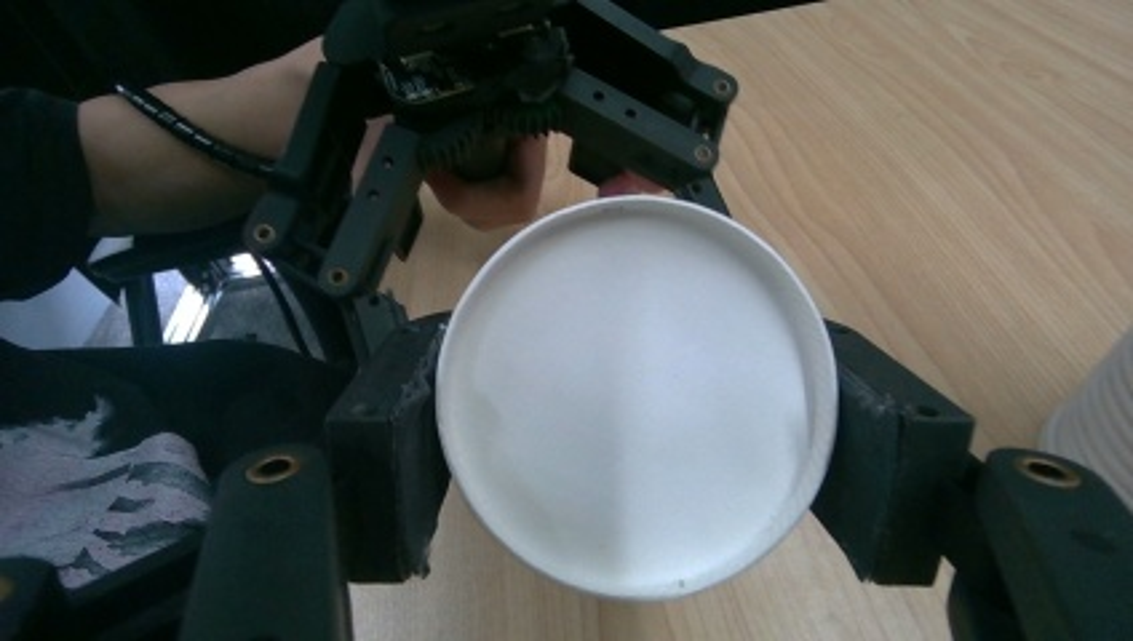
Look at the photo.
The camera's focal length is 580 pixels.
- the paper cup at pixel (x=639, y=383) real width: 5.4 cm
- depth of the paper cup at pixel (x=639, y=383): 8.3 cm
